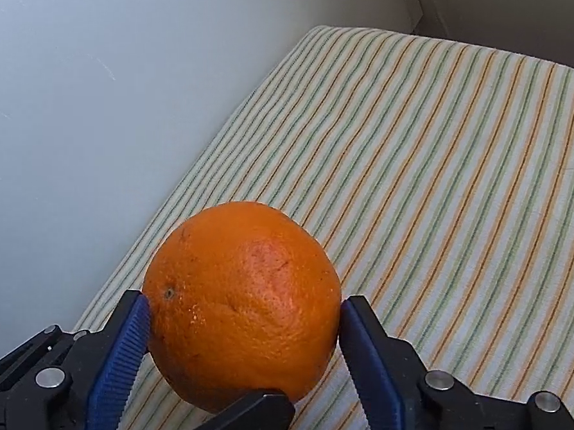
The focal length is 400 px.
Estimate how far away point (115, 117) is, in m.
0.227
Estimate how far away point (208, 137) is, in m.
0.274
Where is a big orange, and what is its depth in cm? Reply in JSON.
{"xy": [243, 302], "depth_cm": 9.5}
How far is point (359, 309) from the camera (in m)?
0.101
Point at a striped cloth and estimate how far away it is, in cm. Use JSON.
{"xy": [526, 194], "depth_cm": 13.2}
